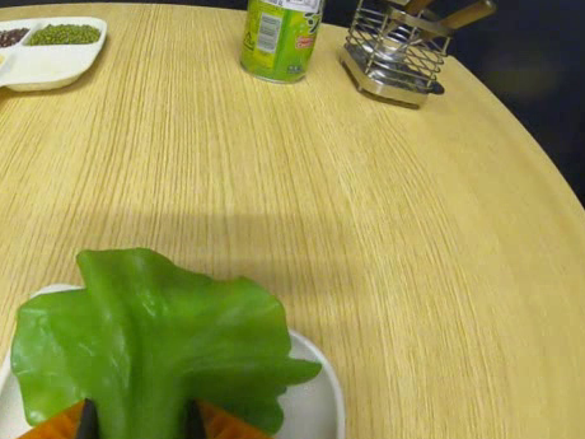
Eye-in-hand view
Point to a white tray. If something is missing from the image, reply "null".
(316,409)

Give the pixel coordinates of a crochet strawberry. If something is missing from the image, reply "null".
null

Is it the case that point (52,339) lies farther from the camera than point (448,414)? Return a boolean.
False

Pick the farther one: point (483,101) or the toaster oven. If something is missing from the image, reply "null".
null

